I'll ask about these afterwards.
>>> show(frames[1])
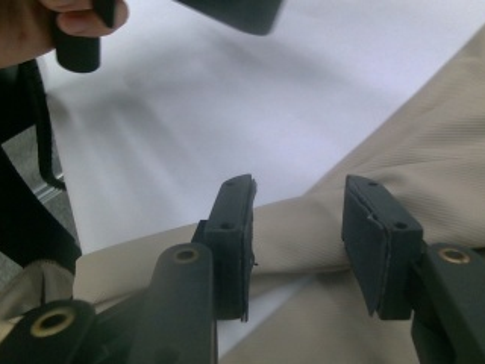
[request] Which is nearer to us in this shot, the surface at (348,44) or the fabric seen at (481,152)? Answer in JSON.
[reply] {"estimate": "fabric seen at (481,152)"}
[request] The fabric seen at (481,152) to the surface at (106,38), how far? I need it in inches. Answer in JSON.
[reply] {"estimate_in": 11.9}
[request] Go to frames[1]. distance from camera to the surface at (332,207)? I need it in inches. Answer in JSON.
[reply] {"estimate_in": 5.3}
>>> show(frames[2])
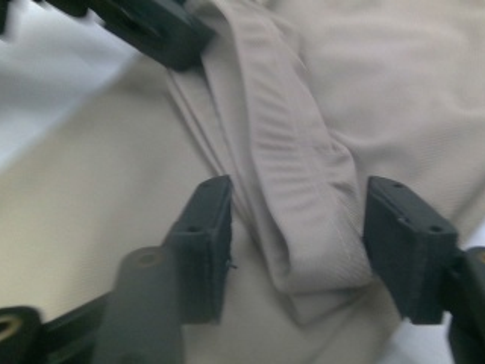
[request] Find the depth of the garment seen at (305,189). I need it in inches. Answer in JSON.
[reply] {"estimate_in": 3.8}
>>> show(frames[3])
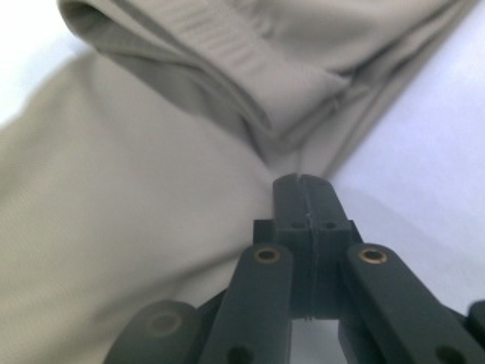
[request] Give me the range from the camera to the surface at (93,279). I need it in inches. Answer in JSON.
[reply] {"estimate_in": 4.0}
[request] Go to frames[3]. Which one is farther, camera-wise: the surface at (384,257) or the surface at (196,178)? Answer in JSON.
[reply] {"estimate": "surface at (196,178)"}
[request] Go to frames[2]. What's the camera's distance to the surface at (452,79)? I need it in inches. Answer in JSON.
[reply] {"estimate_in": 5.2}
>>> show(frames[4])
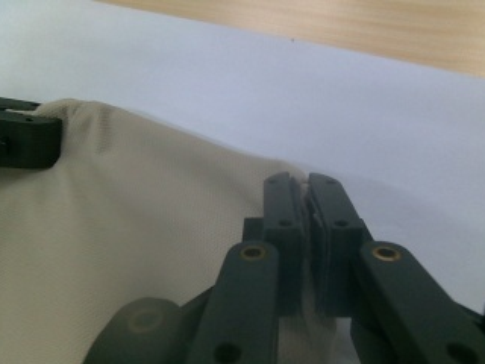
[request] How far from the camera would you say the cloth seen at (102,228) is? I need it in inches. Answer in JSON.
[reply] {"estimate_in": 4.9}
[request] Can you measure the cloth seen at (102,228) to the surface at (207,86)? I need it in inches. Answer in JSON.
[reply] {"estimate_in": 3.4}
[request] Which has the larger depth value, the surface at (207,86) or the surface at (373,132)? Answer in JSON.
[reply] {"estimate": "surface at (207,86)"}
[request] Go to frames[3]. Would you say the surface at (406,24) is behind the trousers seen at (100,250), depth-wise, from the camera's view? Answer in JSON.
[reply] {"estimate": true}
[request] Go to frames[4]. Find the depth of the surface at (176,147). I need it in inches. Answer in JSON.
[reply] {"estimate_in": 5.7}
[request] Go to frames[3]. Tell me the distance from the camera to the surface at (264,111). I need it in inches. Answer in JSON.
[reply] {"estimate_in": 4.5}
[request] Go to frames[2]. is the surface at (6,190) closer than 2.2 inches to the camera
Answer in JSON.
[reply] {"estimate": false}
